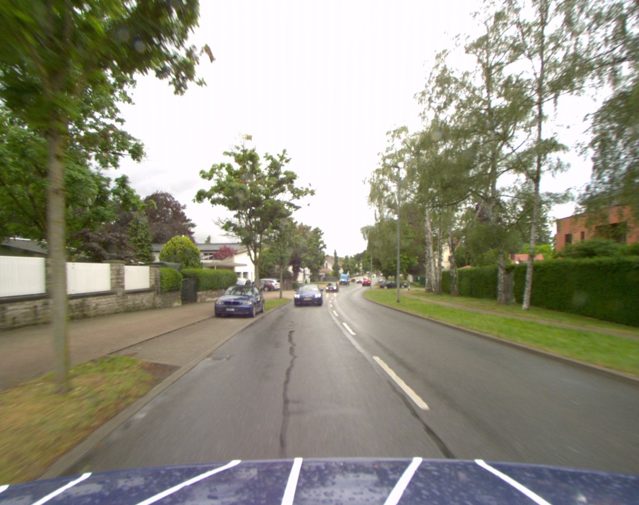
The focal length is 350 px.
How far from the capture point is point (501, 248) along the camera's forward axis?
2096 cm

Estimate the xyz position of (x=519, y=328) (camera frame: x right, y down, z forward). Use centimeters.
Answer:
(616, 240, 1121)

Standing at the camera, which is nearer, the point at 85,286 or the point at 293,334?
the point at 293,334

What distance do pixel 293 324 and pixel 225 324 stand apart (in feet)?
8.56

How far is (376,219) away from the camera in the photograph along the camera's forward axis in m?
42.1

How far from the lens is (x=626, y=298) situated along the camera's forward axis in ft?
49.4

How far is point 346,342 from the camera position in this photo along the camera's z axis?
9.16 m

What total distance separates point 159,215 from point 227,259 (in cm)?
3019

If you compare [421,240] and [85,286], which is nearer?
[85,286]

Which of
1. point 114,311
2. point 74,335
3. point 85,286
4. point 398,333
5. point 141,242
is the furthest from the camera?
point 141,242

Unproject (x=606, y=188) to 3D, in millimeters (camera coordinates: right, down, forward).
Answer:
(9344, -2030, 12415)

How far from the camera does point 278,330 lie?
11.8 meters

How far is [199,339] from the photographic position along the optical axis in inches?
385

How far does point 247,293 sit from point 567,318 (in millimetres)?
15410

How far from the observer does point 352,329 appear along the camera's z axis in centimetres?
1176

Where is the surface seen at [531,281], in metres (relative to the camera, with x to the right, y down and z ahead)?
(10.63, 1.54, 18.48)

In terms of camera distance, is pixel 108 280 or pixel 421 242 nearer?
pixel 108 280

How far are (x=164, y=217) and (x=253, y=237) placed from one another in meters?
52.2

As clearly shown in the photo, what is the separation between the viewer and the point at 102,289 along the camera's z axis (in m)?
12.9

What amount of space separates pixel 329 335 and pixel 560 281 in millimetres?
14598

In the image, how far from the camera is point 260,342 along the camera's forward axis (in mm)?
9525

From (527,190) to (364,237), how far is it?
71.7ft

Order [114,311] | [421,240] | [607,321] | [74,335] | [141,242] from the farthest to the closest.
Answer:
[421,240] → [141,242] → [607,321] → [114,311] → [74,335]
